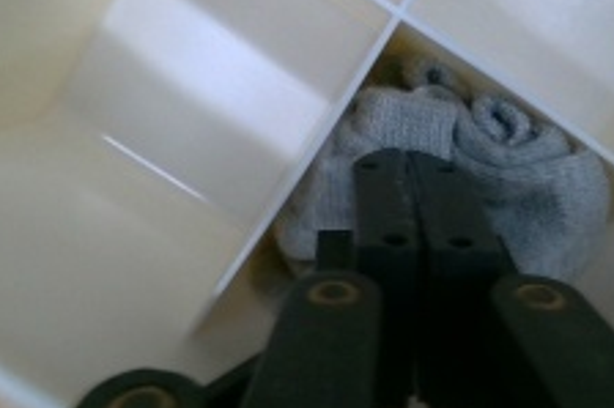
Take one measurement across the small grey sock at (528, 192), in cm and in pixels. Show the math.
Physical size ≈ 2.7 cm
Opposite edges: (456, 142), (598, 240)
Size in pixels = √((598 - 456)² + (240 - 142)²) = 173 px
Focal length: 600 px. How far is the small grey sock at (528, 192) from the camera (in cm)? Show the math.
Depth = focal length · physical size / size in pixels = 600 · 2.7 / 173 = 9.4 cm
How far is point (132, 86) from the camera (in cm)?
14.0
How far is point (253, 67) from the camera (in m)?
0.14
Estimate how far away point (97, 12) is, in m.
0.13
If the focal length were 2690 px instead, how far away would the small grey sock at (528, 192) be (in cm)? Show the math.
Depth = focal length · physical size / size in pixels = 2690 · 2.7 / 173 = 42.0 cm
